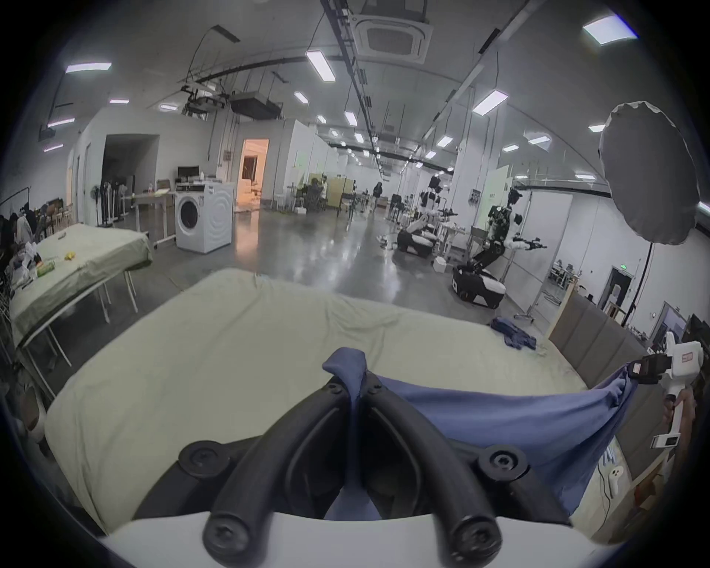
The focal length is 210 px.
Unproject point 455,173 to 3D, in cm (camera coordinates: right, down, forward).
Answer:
(290.9, -322.6, 509.0)

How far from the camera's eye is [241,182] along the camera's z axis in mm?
5945

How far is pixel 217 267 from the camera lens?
6.305ft

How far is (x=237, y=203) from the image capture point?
19.163 feet

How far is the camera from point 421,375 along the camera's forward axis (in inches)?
23.50

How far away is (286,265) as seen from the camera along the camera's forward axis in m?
2.418

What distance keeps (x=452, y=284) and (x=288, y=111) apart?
7518 millimetres

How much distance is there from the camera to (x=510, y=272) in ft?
9.438

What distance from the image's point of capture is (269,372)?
0.495 metres

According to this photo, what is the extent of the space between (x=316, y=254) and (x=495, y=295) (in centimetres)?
249.3

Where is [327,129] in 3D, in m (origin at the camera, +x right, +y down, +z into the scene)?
(-1.060, -5.866, 6.487)

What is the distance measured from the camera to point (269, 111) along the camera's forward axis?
4.828 m

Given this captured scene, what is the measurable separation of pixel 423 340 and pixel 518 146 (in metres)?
8.250

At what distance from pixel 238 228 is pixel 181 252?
1.615 metres

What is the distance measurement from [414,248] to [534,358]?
3.326 m

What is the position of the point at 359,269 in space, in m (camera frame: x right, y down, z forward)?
(0.053, -0.211, 2.758)

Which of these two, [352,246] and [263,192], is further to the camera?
[263,192]

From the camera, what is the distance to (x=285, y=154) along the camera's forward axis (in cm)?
571.4

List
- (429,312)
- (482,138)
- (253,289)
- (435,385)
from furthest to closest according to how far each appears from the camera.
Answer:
1. (482,138)
2. (429,312)
3. (253,289)
4. (435,385)

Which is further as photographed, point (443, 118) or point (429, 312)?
point (443, 118)

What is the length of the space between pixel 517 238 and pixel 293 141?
6.762 meters

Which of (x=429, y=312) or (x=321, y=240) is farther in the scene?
(x=321, y=240)

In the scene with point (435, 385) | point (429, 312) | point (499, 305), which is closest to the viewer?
point (435, 385)
